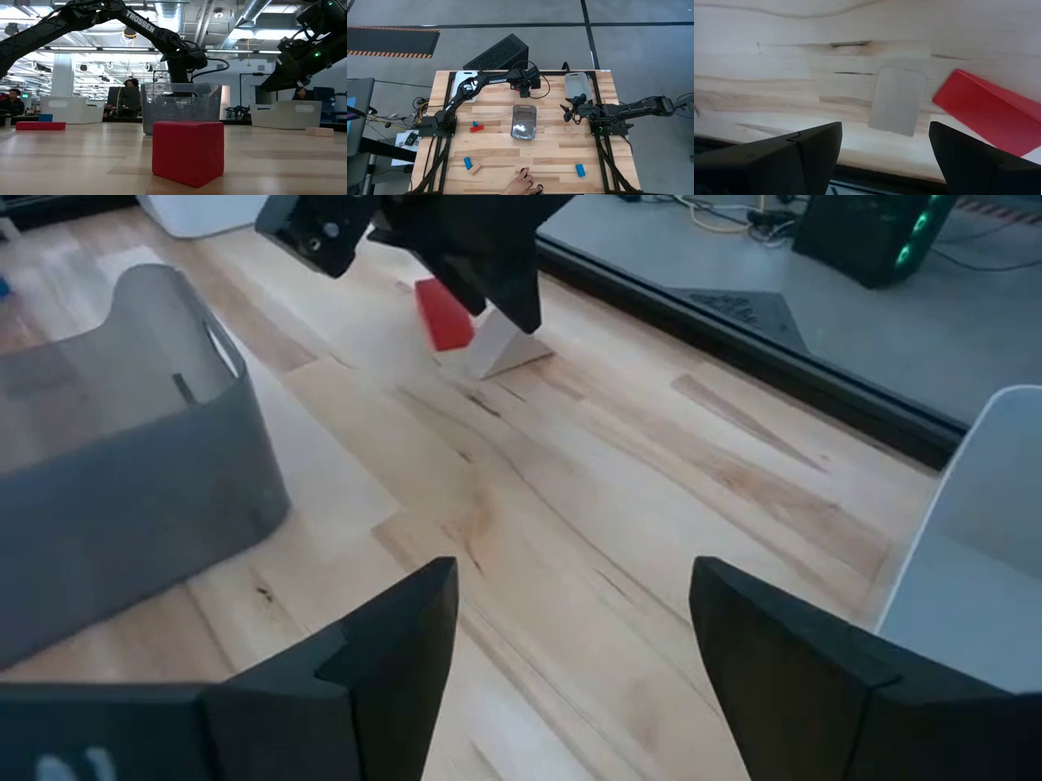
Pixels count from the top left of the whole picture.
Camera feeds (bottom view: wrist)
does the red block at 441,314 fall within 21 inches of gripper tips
yes
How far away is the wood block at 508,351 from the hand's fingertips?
About 10.7 inches straight-line.
